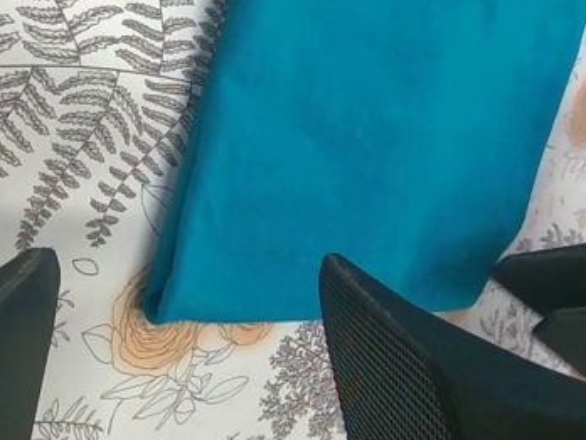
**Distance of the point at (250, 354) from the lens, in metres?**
Approx. 0.243 metres.

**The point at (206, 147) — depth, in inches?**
Approx. 7.3 inches.

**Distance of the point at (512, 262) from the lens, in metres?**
Approx. 0.283 metres.

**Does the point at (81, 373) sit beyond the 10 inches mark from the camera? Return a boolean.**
False

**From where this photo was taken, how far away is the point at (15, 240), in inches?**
Approx. 6.3 inches.

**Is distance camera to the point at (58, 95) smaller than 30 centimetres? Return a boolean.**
True

